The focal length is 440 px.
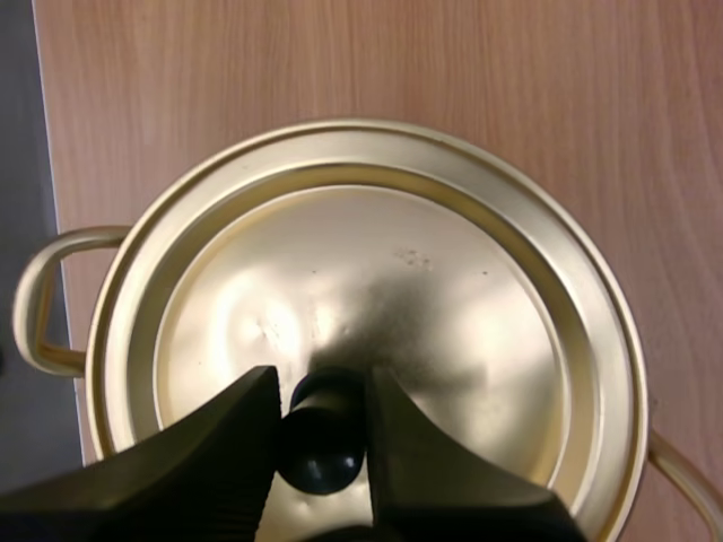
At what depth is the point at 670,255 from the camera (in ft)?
0.593

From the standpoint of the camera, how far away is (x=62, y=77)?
225 mm

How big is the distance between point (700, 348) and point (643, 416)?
0.293 feet

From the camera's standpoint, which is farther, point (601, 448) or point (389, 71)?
point (389, 71)

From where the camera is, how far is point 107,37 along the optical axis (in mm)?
219

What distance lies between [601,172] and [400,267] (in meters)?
0.107

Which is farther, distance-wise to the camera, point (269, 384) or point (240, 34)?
point (240, 34)

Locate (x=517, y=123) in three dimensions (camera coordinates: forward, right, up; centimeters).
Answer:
(18.7, 6.3, 6.3)

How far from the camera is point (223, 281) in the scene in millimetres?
141

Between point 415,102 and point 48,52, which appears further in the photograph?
point 48,52

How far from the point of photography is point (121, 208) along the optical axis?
0.226m

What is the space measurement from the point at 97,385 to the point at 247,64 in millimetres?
153

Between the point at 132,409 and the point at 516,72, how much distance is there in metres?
0.194

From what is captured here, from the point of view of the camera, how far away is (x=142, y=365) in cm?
14.1

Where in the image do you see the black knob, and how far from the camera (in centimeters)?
(325, 435), 11.0 centimeters

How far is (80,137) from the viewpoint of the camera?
0.227 meters

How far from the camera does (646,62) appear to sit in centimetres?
17.6

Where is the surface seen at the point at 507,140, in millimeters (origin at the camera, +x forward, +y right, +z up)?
(188, 59, 56)
